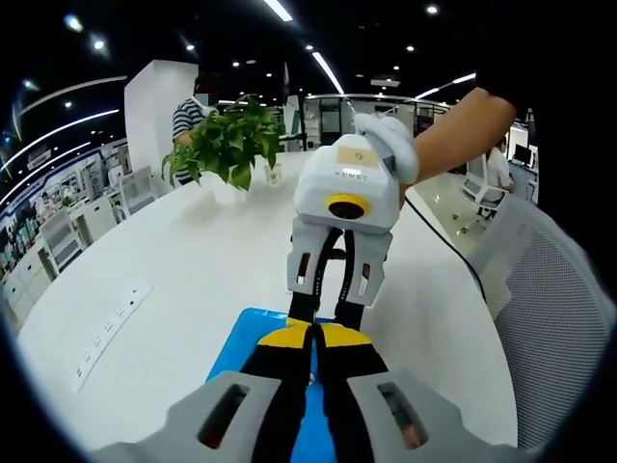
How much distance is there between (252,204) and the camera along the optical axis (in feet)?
2.004

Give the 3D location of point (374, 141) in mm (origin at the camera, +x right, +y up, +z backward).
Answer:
(42, 61, -123)

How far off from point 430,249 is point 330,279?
21.6 cm

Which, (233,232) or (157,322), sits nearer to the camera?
(157,322)

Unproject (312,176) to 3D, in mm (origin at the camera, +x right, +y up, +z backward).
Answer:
(0, 33, -116)

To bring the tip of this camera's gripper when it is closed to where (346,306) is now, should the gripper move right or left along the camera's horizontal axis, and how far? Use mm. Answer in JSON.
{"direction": "right", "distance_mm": 23}

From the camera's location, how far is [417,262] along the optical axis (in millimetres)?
326

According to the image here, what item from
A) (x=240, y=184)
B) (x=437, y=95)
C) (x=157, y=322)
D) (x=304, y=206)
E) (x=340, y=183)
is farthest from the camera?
(x=437, y=95)

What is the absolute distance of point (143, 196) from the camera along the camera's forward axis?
1.789m

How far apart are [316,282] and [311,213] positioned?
5.7 centimetres

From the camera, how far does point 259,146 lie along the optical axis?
0.533 metres

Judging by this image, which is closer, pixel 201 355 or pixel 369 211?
pixel 369 211

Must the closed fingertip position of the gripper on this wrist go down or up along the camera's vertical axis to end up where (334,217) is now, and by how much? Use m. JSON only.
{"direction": "up", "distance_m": 0.069}

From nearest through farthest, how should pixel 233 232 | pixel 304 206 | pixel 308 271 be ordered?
pixel 304 206 < pixel 308 271 < pixel 233 232

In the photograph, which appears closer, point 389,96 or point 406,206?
point 406,206

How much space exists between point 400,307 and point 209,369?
0.258m

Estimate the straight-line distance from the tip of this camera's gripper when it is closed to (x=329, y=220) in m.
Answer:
0.079

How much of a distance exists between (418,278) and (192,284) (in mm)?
383

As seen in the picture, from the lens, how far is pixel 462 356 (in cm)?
15.9

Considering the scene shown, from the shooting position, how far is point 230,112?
1.679 ft

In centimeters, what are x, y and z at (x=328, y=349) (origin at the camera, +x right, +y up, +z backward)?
(0.7, -5.0, -7.7)

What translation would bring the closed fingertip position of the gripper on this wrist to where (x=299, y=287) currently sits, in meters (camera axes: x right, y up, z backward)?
(-0.014, 0.013, -0.046)

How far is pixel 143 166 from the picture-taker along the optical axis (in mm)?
2015

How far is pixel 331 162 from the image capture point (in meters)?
0.114

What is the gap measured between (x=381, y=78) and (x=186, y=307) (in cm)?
606.9

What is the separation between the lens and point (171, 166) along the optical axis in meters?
0.441

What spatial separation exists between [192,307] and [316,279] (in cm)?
22.3
